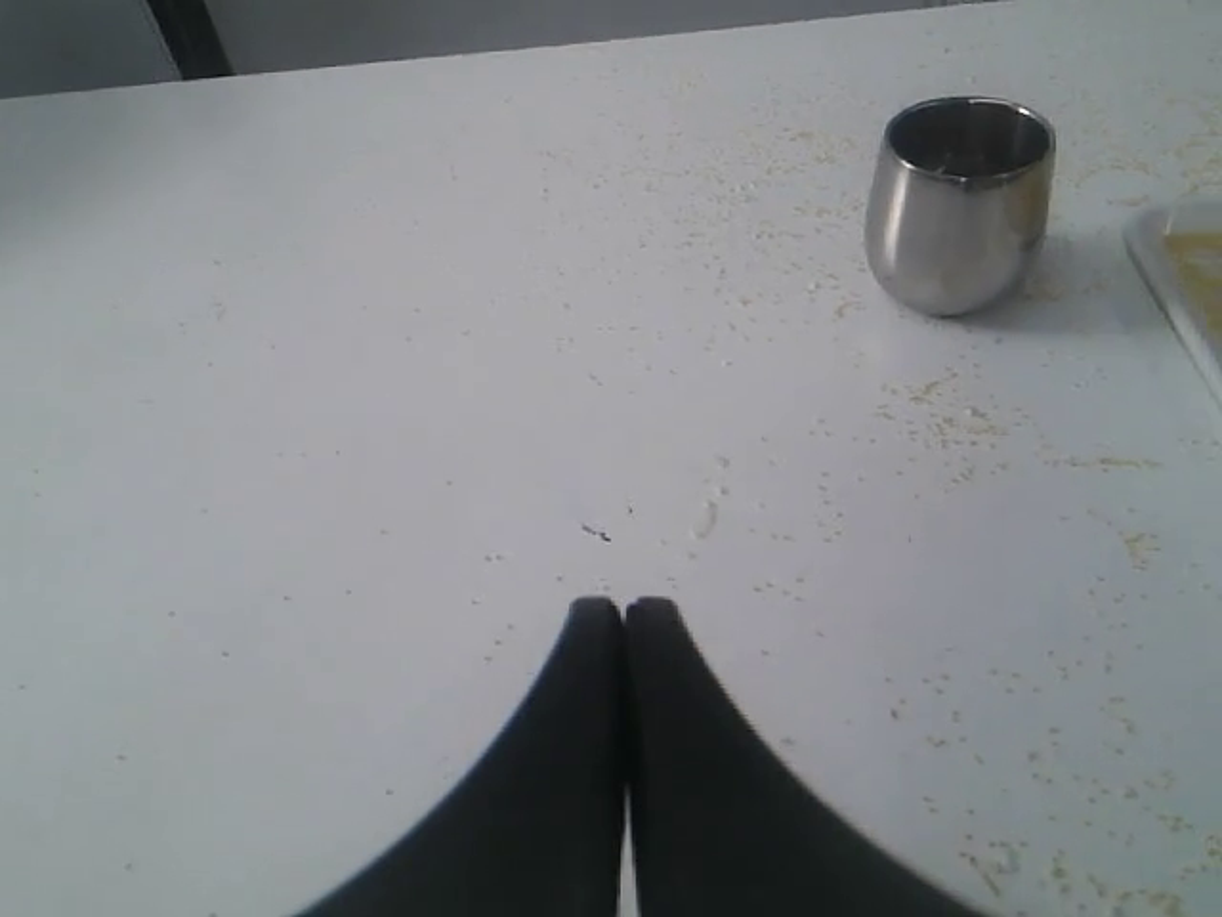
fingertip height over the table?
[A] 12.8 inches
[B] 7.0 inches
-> [B] 7.0 inches
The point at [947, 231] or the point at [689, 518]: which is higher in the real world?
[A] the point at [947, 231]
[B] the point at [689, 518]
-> [A] the point at [947, 231]
